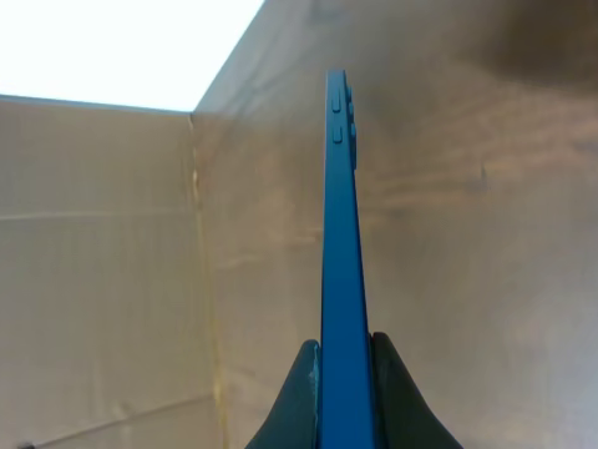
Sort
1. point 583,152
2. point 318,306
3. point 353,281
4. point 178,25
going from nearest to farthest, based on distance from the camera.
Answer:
point 353,281
point 583,152
point 318,306
point 178,25

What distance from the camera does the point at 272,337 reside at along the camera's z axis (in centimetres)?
60.6

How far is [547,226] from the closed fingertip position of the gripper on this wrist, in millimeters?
211

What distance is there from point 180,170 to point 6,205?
303mm

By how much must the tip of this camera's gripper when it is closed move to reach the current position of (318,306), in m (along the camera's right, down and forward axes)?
(0.017, 0.063, 0.391)

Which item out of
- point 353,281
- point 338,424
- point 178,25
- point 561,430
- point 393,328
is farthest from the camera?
point 178,25

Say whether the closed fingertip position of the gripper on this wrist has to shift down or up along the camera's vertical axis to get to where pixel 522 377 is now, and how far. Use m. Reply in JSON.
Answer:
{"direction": "down", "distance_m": 0.069}

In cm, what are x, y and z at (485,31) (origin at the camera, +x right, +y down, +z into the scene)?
(13.0, -13.5, 27.0)

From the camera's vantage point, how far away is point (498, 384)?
27.8cm

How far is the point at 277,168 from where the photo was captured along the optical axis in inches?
22.13

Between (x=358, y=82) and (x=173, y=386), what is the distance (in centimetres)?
68.9

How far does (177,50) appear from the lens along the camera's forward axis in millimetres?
679

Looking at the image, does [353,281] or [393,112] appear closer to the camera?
[353,281]

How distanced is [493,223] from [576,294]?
0.069m

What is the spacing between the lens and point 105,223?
2.630ft

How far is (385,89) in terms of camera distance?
1.190 feet

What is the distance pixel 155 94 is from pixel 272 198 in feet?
1.355

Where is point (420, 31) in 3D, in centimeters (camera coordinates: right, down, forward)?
(10.0, -15.8, 32.2)

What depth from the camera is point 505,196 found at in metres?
0.265

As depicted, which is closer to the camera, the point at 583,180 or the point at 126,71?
the point at 583,180

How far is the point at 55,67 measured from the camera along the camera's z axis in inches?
28.39

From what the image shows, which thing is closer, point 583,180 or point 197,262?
point 583,180

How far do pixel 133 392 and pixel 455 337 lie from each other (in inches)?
26.70

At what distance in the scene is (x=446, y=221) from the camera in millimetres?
311

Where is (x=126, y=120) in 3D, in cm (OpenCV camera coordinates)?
(-34.8, -21.2, 84.8)

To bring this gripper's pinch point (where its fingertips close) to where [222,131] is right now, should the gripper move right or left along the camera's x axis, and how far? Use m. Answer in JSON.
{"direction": "left", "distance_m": 0.144}
